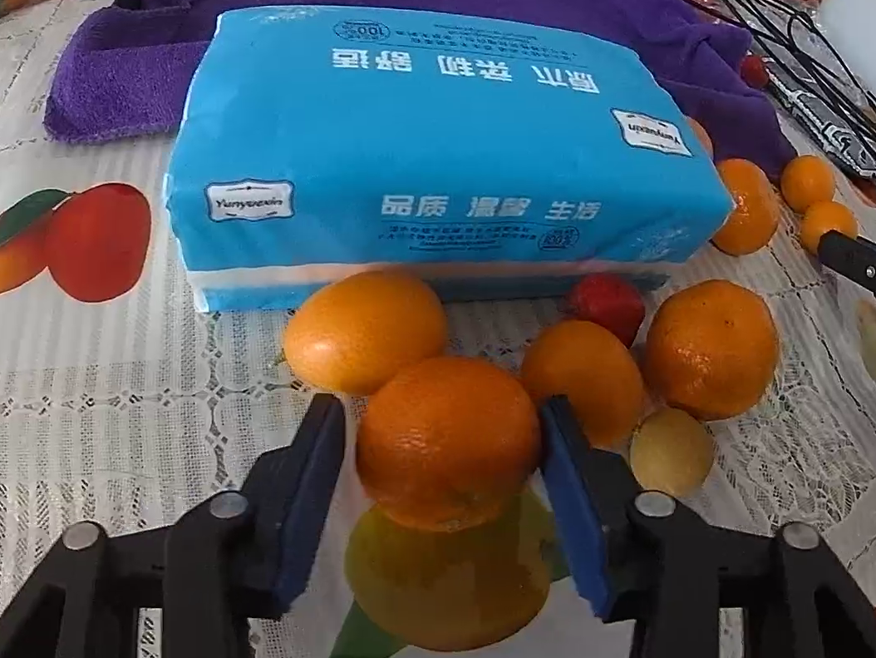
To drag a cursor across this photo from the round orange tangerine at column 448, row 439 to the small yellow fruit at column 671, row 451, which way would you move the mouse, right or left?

Right.

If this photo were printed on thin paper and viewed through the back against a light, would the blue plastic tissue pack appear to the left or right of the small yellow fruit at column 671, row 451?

Right.

